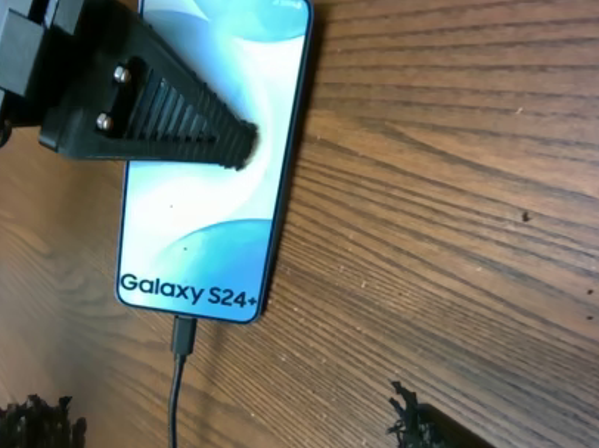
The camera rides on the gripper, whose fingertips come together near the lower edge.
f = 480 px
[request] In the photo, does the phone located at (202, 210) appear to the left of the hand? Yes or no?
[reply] yes
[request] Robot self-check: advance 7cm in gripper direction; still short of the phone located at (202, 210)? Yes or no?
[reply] yes
